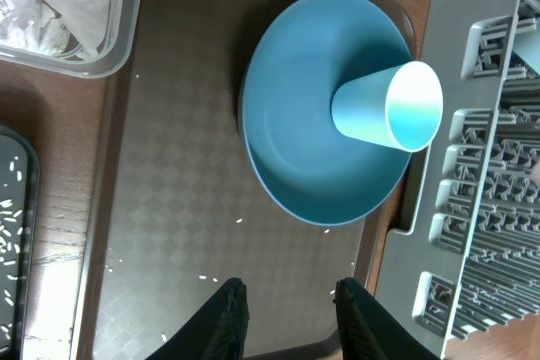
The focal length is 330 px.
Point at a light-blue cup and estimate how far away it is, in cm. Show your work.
Pixel: (369, 106)
Edges: (339, 129), (442, 97)
Size in pixels = sqrt((442 - 339)^2 + (129 - 97)^2) = 108 px
Physical size: about 9.8 cm
Distance from the camera = focal length * physical size / size in pixels = 330 * 9.8 / 108 = 29.9 cm
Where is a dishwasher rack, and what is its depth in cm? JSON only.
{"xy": [478, 270], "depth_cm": 49.3}
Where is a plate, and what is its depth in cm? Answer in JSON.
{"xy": [329, 175], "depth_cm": 34.4}
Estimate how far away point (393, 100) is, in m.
0.31
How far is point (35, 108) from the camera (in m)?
0.21
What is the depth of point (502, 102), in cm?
49.7
